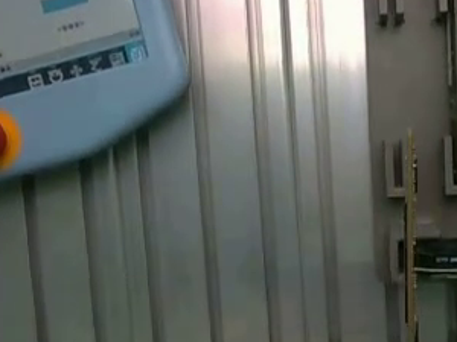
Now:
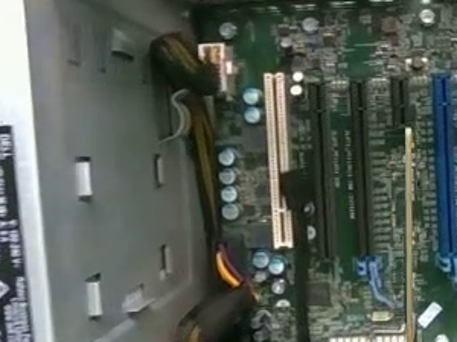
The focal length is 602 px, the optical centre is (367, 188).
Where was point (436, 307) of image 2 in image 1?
out of view
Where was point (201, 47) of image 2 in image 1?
out of view
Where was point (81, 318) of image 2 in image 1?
out of view
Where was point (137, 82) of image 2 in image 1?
out of view
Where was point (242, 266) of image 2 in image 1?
out of view
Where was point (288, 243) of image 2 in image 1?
out of view
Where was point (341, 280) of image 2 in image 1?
out of view
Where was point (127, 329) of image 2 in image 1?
out of view
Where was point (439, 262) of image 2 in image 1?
out of view
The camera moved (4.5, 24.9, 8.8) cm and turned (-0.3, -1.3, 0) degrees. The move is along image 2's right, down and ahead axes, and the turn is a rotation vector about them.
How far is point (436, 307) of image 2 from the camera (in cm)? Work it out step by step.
Same point in image 1: out of view, so can't triangulate
Estimated depth ≈ 30.7 cm
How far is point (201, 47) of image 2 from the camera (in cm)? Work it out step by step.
Same point in image 1: out of view, so can't triangulate
Estimated depth ≈ 28.0 cm
